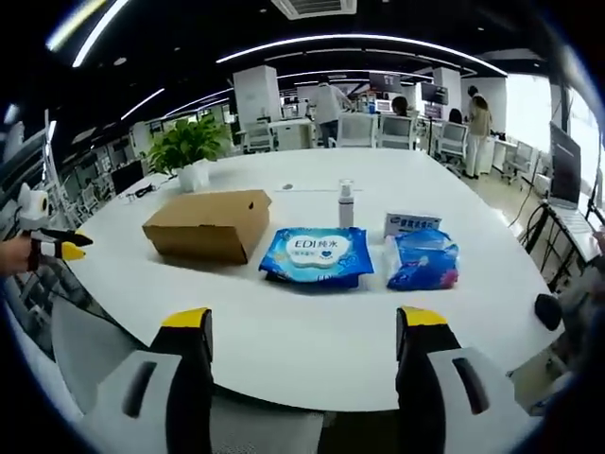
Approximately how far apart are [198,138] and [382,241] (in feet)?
2.58

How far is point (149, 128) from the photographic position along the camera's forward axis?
4526 mm

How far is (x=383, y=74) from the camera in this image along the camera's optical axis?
235.3 cm

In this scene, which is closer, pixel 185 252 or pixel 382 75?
pixel 185 252

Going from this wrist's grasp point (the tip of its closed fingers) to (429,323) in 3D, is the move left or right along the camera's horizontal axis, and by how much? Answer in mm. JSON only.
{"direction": "right", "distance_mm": 53}

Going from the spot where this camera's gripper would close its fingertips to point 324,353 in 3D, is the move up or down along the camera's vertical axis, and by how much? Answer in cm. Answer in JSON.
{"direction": "down", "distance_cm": 11.4}

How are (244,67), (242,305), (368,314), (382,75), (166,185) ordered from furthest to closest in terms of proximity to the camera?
1. (244,67)
2. (382,75)
3. (166,185)
4. (242,305)
5. (368,314)

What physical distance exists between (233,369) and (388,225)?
1.199 ft

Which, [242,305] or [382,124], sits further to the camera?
[382,124]

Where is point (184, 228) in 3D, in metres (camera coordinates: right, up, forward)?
(-0.240, -0.010, 0.353)

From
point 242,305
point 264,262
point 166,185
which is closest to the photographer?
point 242,305

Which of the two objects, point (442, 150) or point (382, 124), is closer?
point (382, 124)

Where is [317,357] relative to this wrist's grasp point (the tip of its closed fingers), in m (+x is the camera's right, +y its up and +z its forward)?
(0.006, -0.117, 0.087)

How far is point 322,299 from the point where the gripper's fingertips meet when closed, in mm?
180

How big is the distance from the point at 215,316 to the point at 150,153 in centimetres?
76.1

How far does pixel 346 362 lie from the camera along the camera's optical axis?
0.666ft

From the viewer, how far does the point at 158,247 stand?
42.0 cm

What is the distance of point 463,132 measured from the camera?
1990 mm

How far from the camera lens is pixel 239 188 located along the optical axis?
72.8cm

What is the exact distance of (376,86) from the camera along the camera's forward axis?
2465mm

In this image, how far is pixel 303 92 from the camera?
537.0cm

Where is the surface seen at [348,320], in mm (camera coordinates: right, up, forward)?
(65, -139, 257)

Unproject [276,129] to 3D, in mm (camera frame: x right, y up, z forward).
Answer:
(-463, 1627, 3148)

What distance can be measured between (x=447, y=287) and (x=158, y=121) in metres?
7.55

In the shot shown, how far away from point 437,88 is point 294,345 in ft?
12.90

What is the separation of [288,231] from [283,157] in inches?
30.32

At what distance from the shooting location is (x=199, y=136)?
27.69 inches
